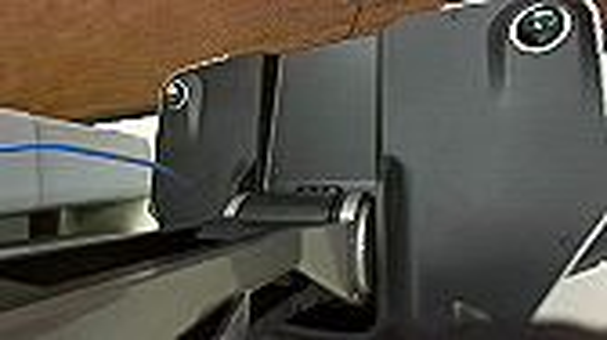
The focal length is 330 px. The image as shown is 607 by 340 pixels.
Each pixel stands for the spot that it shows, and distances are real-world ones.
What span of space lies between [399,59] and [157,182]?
0.452 m

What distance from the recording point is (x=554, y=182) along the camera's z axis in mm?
350

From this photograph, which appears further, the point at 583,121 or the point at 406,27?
the point at 406,27

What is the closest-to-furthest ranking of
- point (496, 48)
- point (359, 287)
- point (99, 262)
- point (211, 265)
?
point (211, 265) → point (99, 262) → point (359, 287) → point (496, 48)

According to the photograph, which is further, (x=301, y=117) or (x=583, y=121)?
(x=301, y=117)

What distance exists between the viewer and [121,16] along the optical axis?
1.034 m

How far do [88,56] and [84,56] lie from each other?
17mm

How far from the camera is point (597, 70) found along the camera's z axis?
1.123 ft

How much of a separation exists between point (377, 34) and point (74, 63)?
113.3 centimetres

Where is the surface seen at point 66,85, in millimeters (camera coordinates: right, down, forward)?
(-835, -301, 1154)

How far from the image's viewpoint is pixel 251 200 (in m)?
0.397

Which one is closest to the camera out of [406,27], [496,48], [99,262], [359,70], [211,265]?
[211,265]

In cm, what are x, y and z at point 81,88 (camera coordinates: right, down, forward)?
(-76.4, -28.1, 112.5)

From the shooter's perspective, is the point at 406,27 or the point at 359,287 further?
the point at 406,27

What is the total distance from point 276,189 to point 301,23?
0.475 meters

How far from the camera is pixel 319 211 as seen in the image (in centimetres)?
35.0

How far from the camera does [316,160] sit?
1.588 ft

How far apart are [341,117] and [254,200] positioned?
185mm

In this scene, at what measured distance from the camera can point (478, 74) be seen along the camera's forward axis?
1.278ft

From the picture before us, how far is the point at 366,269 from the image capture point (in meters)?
0.337

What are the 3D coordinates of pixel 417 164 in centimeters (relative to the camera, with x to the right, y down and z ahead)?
(13.9, -0.7, 39.9)

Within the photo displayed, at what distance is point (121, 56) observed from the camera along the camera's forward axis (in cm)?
105.4

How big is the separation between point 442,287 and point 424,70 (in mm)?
265
